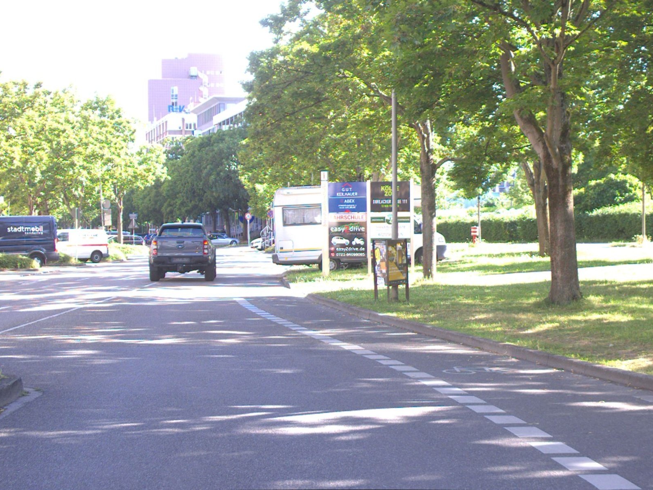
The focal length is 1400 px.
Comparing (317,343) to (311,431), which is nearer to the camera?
(311,431)

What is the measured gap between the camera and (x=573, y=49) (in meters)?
23.6

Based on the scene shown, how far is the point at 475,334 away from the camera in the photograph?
1961 centimetres

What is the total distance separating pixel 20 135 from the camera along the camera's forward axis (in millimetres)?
61911

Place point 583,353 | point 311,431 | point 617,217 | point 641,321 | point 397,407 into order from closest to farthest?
point 311,431, point 397,407, point 583,353, point 641,321, point 617,217

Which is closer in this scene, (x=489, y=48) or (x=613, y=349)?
(x=613, y=349)

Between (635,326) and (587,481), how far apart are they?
11584 millimetres

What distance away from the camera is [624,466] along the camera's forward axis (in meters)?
9.12

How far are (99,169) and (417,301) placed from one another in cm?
4960

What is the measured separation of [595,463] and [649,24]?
2215cm

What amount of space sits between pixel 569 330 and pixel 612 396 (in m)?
6.70

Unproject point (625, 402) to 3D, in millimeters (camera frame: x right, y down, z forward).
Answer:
(2722, 1425, 12693)

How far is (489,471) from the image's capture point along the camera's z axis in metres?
8.97

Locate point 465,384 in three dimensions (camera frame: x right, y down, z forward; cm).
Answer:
(140, 139, 1403)

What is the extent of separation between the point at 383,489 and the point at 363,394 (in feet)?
15.9

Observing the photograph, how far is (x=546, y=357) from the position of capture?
641 inches

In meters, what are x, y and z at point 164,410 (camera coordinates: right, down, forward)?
(-1.37, 1.39, 11.80)

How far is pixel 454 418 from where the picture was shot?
37.7 ft

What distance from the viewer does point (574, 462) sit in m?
9.25

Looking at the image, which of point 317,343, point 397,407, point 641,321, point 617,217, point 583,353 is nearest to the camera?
point 397,407

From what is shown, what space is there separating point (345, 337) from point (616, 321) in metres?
4.17

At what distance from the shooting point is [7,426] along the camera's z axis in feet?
35.6

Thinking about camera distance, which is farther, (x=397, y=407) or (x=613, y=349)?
(x=613, y=349)
